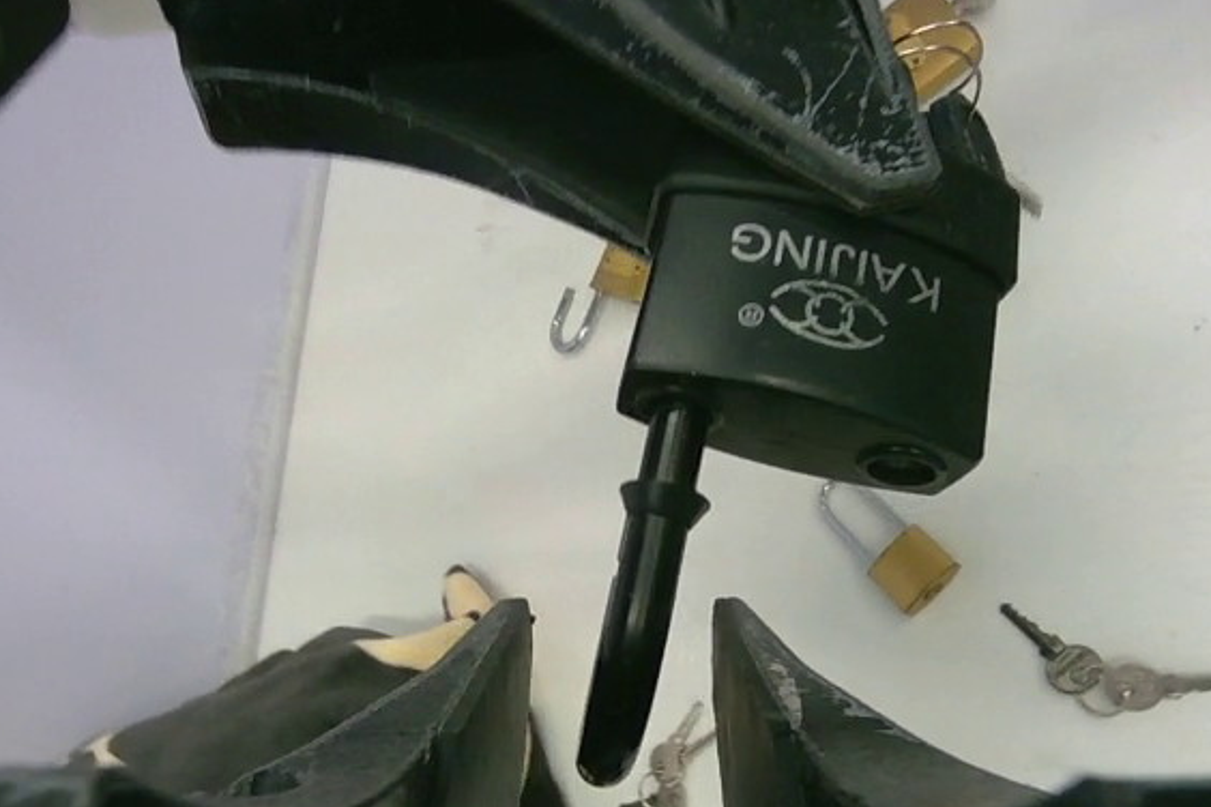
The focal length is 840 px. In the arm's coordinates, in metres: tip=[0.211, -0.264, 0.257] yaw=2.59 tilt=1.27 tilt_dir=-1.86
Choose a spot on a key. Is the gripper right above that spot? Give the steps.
Key: pixel (1074, 668)
Spot straight below the gripper: (1014, 686)
Offset right in the image: about 0.024 m
Offset up in the image: about 0.005 m
Image right, in the arm's axes = (cos(yaw), sin(yaw)) = (cos(2.59), sin(2.59)) = (-0.852, 0.524)
Image up, in the arm's axes = (-sin(yaw), cos(yaw)) = (-0.524, -0.852)
Move = offset right * image right + offset up * image up = 0.024 * (-0.852, 0.524) + 0.005 * (-0.524, -0.852) = (-0.023, 0.008) m
Goal = tip + move = (0.211, -0.264) + (-0.023, 0.008) = (0.188, -0.256) m
Distance to move = sqrt((-0.023)^2 + 0.008^2) = 0.024 m
Lined up (within 0.02 m)? 0.024 >= 0.02, so no
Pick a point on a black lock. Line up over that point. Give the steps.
Black lock: pixel (816, 335)
Spot straight below the gripper: (1014, 686)
Offset right in the image: about 0.051 m (measured parallel to the ground, though from here the point appears left of the landing spot)
Offset up in the image: about 0.029 m
Image right, in the arm's axes = (cos(yaw), sin(yaw)) = (cos(2.59), sin(2.59)) = (-0.852, 0.524)
Image up, in the arm's axes = (-sin(yaw), cos(yaw)) = (-0.524, -0.852)
Move = offset right * image right + offset up * image up = 0.051 * (-0.852, 0.524) + 0.029 * (-0.524, -0.852) = (-0.059, 0.002) m
Goal = tip + move = (0.211, -0.264) + (-0.059, 0.002) = (0.152, -0.262) m
Distance to move = sqrt((-0.059)^2 + 0.002^2) = 0.059 m
Already lined up (within 0.02 m)? 0.059 >= 0.02, so no
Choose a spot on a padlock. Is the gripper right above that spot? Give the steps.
Padlock: pixel (911, 569)
Spot straight below the gripper: (1014, 686)
Offset right in the image: about -0.031 m
Offset up in the image: about 0.049 m
Image right, in the arm's axes = (cos(yaw), sin(yaw)) = (cos(2.59), sin(2.59)) = (-0.852, 0.524)
Image up, in the arm's axes = (-sin(yaw), cos(yaw)) = (-0.524, -0.852)
Move = offset right * image right + offset up * image up = -0.031 * (-0.852, 0.524) + 0.049 * (-0.524, -0.852) = (0.001, -0.058) m
Goal = tip + move = (0.211, -0.264) + (0.001, -0.058) = (0.212, -0.322) m
Distance to move = sqrt(0.001^2 + (-0.058)^2) = 0.058 m
Lined up (within 0.02 m)? 0.058 >= 0.02, so no
